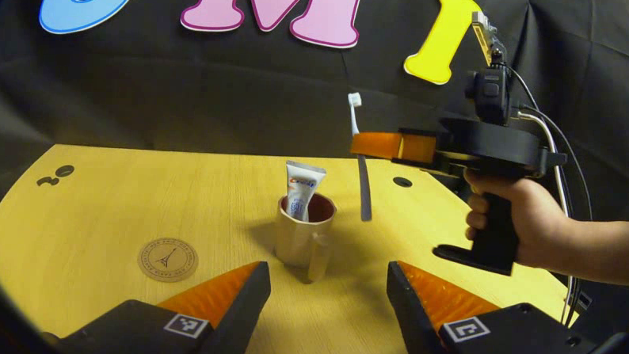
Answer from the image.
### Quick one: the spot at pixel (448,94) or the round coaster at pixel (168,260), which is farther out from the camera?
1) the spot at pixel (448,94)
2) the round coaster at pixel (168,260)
1) the spot at pixel (448,94)

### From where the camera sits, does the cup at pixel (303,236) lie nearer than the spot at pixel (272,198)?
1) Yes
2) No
1) Yes

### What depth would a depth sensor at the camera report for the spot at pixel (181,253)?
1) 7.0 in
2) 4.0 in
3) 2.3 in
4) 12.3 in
4) 12.3 in

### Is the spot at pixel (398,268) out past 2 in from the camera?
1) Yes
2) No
1) Yes

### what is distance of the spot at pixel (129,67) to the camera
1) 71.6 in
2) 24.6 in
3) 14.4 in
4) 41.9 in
3) 14.4 in

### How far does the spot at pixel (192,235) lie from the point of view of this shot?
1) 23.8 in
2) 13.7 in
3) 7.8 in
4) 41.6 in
2) 13.7 in

